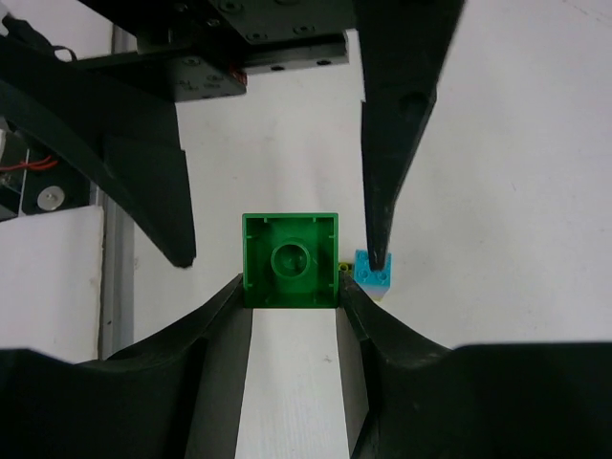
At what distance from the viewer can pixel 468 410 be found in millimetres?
33

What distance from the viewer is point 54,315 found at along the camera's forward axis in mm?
372

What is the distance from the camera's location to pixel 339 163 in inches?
17.15

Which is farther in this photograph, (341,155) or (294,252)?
(341,155)

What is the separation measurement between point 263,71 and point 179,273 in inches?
11.00

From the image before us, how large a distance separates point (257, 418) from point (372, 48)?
0.328 m

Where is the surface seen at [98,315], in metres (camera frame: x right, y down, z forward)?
(-0.207, 0.082, 0.370)

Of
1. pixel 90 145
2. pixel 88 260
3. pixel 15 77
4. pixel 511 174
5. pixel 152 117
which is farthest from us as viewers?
pixel 511 174

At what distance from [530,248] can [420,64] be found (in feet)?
1.202

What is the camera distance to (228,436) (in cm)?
9.7

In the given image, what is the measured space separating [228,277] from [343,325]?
0.292 m

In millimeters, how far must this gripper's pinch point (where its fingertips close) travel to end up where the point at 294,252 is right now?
19

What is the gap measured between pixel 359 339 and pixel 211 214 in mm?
355

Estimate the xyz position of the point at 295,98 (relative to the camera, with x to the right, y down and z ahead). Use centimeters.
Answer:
(-1.5, -16.8, 47.5)

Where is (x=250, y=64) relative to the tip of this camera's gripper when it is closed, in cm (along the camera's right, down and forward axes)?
(-1.9, -8.8, 0.6)

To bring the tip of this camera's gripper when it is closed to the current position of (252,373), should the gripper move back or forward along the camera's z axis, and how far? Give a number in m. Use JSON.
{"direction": "forward", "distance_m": 0.200}

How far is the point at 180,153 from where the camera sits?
17.6 cm

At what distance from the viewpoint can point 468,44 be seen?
1.657ft

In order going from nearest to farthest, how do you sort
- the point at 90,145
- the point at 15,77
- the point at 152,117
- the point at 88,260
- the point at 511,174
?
the point at 15,77 → the point at 90,145 → the point at 152,117 → the point at 88,260 → the point at 511,174

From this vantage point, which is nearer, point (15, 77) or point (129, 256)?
point (15, 77)

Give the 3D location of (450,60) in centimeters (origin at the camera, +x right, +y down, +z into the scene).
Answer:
(18.8, -22.6, 49.4)

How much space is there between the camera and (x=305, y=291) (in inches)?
5.34

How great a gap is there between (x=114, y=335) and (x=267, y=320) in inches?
5.93

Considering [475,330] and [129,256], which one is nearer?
[475,330]

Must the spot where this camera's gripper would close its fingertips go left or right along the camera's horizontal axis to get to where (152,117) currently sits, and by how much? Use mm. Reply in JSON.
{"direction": "left", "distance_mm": 60}

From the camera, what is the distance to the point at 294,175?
1.415 ft

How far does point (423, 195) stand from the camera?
417 mm
